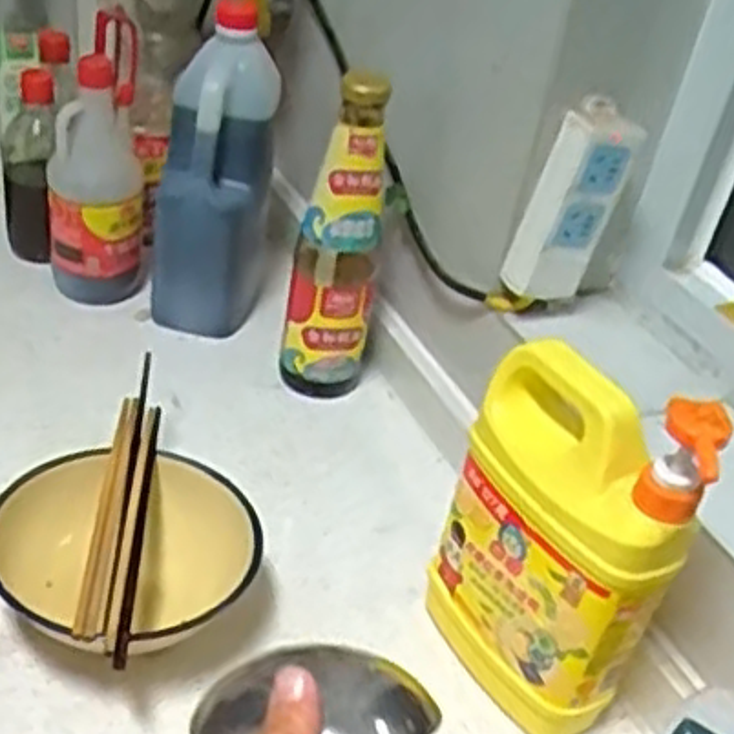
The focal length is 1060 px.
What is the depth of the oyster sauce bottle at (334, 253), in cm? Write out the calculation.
Endpoints: (366, 72), (315, 396)
Real size ≈ 26.4 cm
Size in pixels = √((366 − 315)² + (396 − 72)²) = 328 px
Depth = focal length × real size ÷ size in pixels = 1060 × 26.4 ÷ 328 = 85.3 cm
